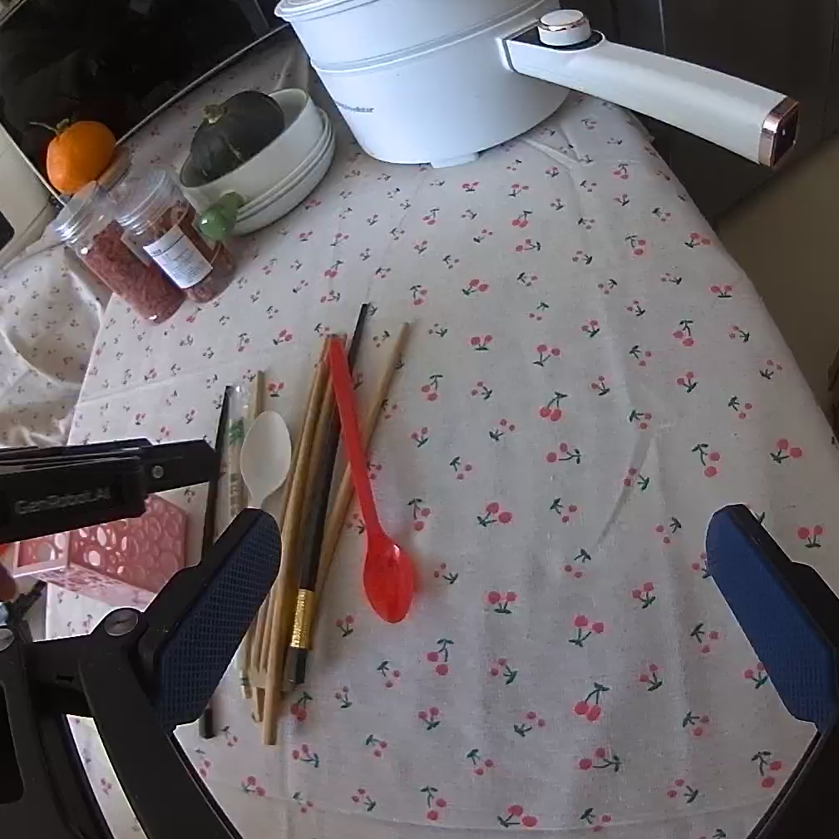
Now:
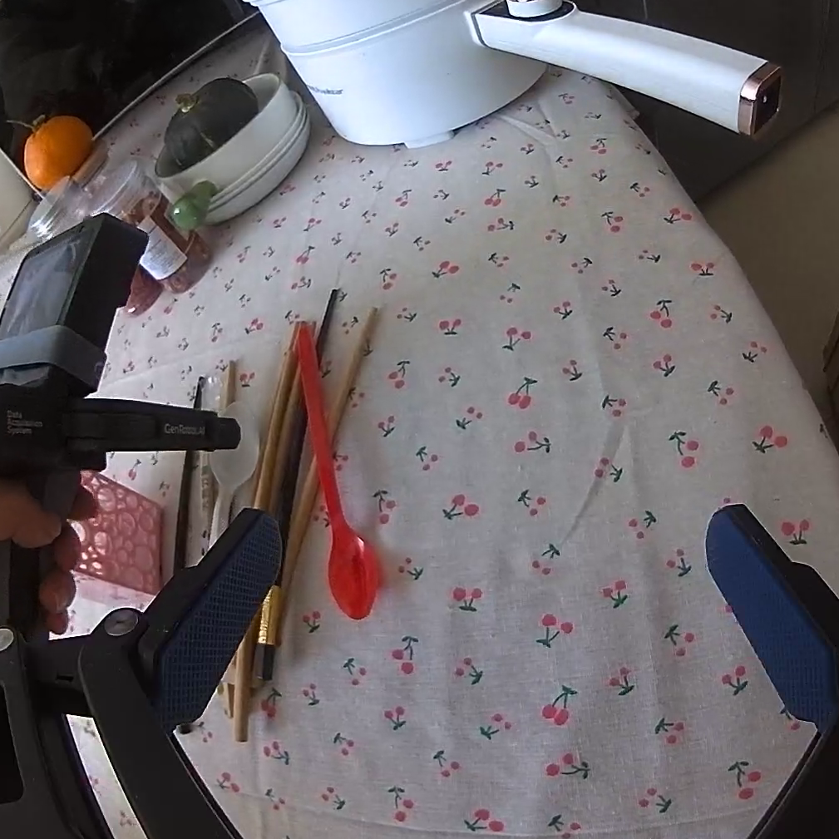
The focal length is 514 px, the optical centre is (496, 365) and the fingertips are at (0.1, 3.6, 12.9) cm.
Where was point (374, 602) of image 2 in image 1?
[409, 606]
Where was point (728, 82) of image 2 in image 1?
[751, 116]
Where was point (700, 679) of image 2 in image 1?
[724, 675]
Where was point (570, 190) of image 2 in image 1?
[595, 213]
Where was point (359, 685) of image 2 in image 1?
[393, 687]
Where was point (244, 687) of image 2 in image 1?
[275, 690]
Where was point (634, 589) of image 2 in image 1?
[661, 590]
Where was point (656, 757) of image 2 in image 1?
[684, 749]
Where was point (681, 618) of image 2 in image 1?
[706, 617]
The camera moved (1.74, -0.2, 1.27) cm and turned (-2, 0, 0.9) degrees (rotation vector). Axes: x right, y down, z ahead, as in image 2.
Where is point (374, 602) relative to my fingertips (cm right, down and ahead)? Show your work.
Same point in image 1: (409, 606)
Lens distortion: too large to triangulate
Depth ≈ 22.3 cm
Right of the camera ≈ -5.9 cm
Down from the camera ≈ 11.4 cm
From the fingertips = (right, down, depth) - fingertips = (-5.9, 11.4, 22.3) - (0.1, 3.6, 12.9) = (-6.0, 7.8, 9.4) cm
Would closing now pinch that exact spot? no
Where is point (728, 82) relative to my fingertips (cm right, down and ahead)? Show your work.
Same point in image 1: (751, 116)
Lens distortion: too large to triangulate
Depth ≈ 20.0 cm
Right of the camera ≈ 11.1 cm
Down from the camera ≈ -13.5 cm
From the fingertips = (right, down, depth) - fingertips = (11.1, -13.5, 20.0) - (0.1, 3.6, 12.9) = (11.0, -17.1, 7.1) cm
Would closing now pinch that exact spot? no
